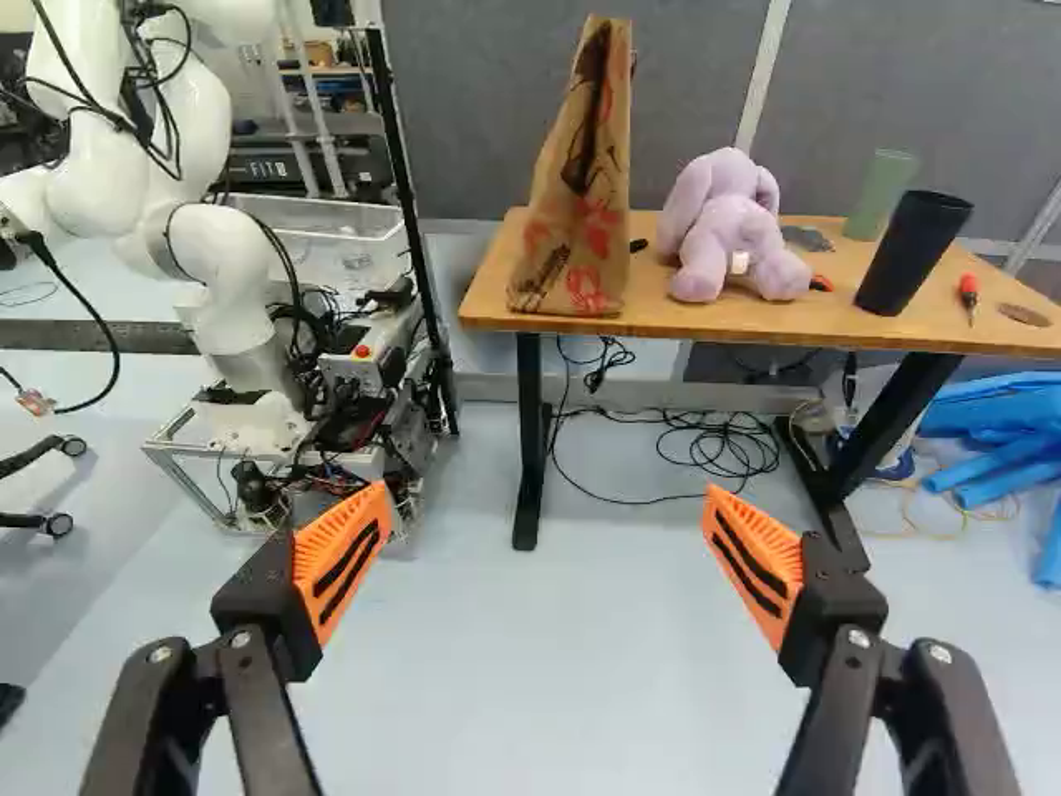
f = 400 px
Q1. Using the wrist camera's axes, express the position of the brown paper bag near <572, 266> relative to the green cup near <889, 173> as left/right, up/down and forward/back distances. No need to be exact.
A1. Left 666mm; down 281mm; back 212mm

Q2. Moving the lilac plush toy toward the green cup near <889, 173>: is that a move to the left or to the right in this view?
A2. Right

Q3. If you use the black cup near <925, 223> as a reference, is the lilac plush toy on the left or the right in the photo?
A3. Left

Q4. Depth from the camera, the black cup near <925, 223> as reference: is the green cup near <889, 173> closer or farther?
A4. Farther

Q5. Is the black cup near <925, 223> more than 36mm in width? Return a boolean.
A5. True

